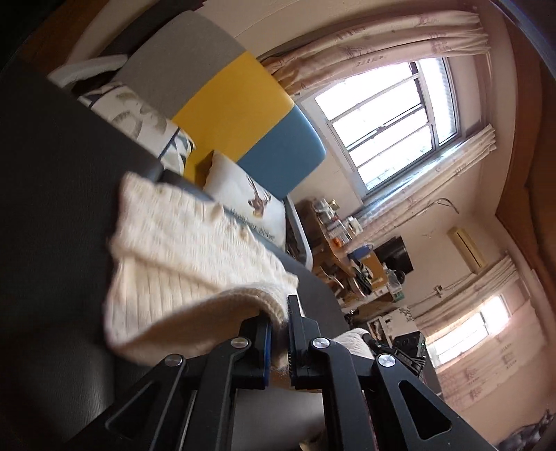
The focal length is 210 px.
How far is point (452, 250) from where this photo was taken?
2.399 meters

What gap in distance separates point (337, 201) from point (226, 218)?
145.1cm

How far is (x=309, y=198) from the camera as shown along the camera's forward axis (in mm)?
1638

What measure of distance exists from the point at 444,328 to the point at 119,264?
10.705 ft

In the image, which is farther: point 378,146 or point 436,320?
point 436,320

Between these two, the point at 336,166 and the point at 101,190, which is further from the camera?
the point at 336,166

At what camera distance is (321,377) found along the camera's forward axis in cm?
6.5

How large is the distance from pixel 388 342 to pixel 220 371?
9.709 feet

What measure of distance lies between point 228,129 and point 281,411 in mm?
1007

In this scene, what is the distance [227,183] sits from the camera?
2.721ft

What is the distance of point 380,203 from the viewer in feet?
5.655

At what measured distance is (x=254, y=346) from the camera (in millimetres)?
80

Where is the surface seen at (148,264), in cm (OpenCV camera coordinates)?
(-16.9, 3.0, 24.1)

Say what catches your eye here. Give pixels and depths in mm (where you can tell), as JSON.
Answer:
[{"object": "cluttered desk", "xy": [351, 256]}, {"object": "cream ribbed knit garment", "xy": [180, 249], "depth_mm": 295}, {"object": "leaf-print pillow", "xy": [139, 118], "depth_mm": 496}]

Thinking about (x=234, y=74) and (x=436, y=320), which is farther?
(x=436, y=320)

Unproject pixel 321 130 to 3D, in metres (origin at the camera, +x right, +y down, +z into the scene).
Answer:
(0.302, -0.769, 1.309)

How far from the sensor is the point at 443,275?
236.9 cm

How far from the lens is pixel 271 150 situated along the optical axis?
39.02 inches
